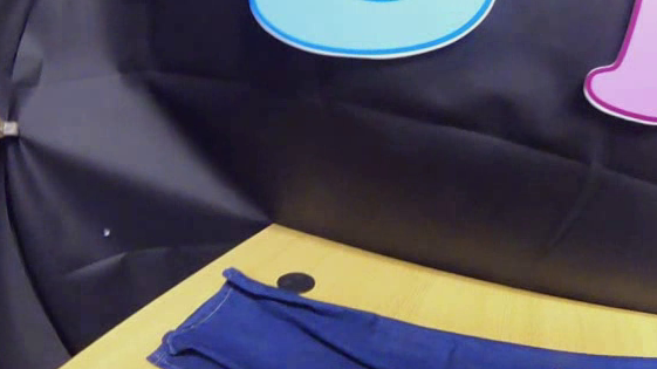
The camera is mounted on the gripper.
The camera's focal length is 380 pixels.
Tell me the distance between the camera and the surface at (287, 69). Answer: 442 millimetres
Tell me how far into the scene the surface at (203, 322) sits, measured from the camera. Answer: 405 millimetres
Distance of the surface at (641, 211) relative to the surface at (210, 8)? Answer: 628 millimetres
